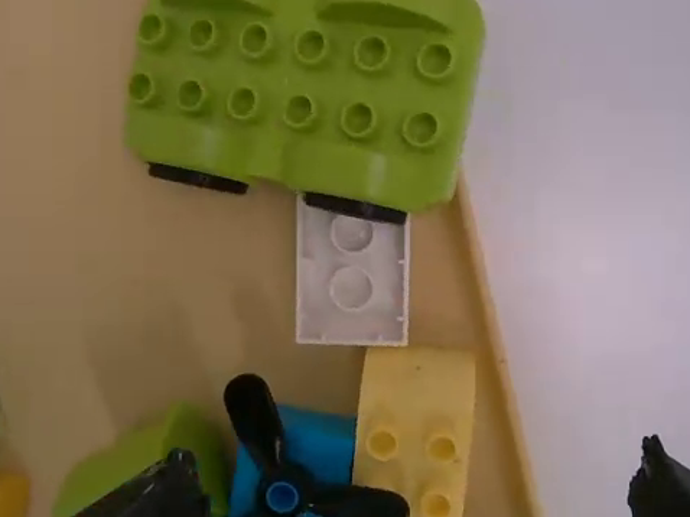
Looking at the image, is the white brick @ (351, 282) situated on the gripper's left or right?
left
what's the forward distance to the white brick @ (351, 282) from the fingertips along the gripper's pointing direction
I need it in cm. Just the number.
7.7
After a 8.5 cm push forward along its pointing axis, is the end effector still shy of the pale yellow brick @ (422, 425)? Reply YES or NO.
NO
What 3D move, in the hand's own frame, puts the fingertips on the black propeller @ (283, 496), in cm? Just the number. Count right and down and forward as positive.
[-3.5, 4.6, 4.0]
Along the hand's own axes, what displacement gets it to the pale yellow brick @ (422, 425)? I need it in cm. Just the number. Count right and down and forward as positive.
[0.3, 3.2, 5.2]
